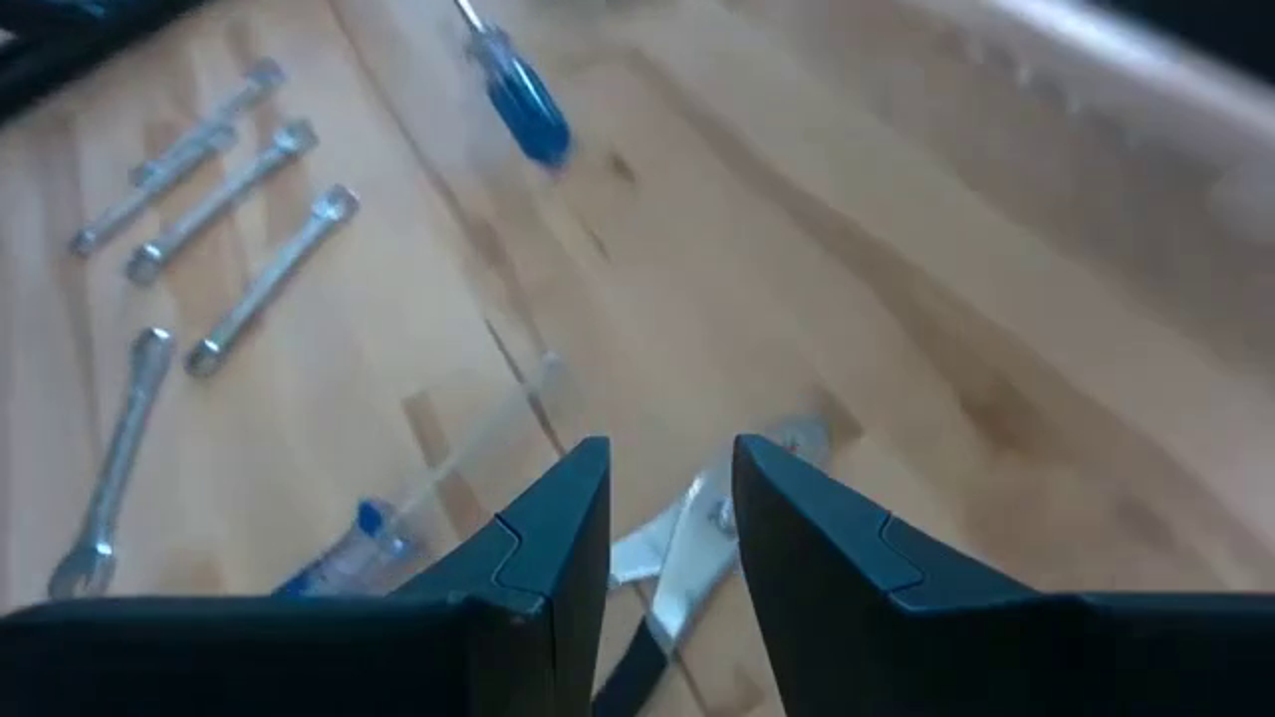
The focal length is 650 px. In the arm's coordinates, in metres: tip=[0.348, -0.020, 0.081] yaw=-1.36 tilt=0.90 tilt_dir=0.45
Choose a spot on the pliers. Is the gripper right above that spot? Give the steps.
Pliers: at (688, 558)
Where the gripper would land: (766, 572)
Offset right in the picture ≈ -0.022 m
Offset up in the picture ≈ 0.004 m
Picture right, in the arm's axes = (cos(yaw), sin(yaw)) = (cos(-1.36), sin(-1.36)) = (0.209, -0.978)
Picture up, in the arm's axes = (-sin(yaw), cos(yaw)) = (0.978, 0.209)
Move = offset right · picture right + offset up · picture up = -0.022 · (0.209, -0.978) + 0.004 · (0.978, 0.209) = (-0.001, 0.022) m
Goal = tip + move = (0.348, -0.020) + (-0.001, 0.022) = (0.347, 0.002) m
Distance to move = √((-0.001)² + 0.022²) = 0.022 m
Lined up (within 0.02 m)? 0.022 ≥ 0.02, so no
